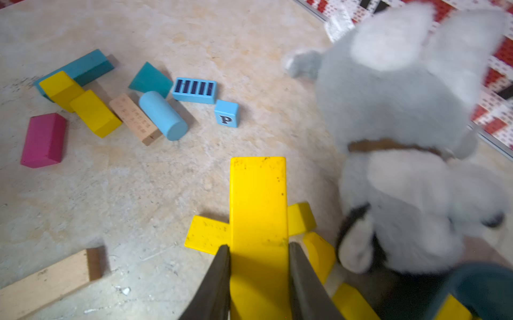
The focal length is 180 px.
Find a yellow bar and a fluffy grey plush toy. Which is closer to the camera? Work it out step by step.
Yellow bar: pixel (259, 249), depth ≈ 8.8 cm
Fluffy grey plush toy: pixel (398, 79), depth ≈ 16.2 cm
Compare the depths: 8.8 < 16.2
Answer: yellow bar
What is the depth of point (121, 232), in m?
0.196
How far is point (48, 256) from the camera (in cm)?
18.4
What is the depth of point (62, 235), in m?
0.191
